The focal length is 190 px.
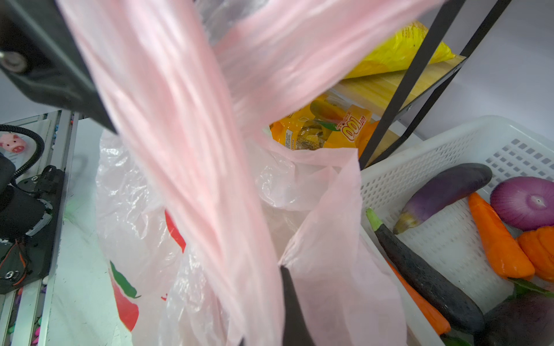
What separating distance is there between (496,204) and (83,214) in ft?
2.225

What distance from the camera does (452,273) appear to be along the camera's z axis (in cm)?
27.9

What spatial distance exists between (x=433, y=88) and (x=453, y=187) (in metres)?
0.162

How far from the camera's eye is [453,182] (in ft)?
1.038

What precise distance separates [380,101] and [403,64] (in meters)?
0.050

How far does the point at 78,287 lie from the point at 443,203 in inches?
21.91

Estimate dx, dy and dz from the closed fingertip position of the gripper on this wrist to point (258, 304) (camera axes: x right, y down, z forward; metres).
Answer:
(-0.004, -0.012, -0.035)

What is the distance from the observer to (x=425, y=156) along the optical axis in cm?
29.4

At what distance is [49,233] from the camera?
310mm

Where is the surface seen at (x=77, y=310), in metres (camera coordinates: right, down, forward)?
(-0.262, 0.180, 0.259)

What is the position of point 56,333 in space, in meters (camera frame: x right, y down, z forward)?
(-0.276, 0.198, 0.246)

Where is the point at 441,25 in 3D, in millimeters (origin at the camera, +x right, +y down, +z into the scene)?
(131, -104, 151)

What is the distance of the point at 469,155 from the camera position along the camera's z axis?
1.163 ft

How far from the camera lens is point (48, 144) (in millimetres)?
433

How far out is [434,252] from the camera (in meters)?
0.295

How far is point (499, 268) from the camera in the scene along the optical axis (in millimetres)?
263

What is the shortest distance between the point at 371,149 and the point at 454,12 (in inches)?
5.66

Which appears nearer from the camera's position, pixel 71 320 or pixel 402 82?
pixel 402 82

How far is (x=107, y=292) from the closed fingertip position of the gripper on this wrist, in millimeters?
313

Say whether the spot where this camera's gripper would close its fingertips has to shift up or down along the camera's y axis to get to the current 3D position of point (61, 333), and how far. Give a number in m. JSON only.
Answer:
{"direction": "down", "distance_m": 0.148}

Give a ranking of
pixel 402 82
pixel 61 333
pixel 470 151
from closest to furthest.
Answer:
pixel 402 82
pixel 61 333
pixel 470 151

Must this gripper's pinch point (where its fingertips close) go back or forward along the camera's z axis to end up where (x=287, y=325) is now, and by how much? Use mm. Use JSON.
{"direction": "back", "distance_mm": 36}

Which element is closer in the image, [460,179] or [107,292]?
[107,292]

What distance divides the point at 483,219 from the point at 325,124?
28.1 centimetres

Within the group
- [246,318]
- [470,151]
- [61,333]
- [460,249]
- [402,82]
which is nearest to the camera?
[246,318]

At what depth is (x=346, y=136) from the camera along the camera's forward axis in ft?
1.081

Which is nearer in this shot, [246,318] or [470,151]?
[246,318]
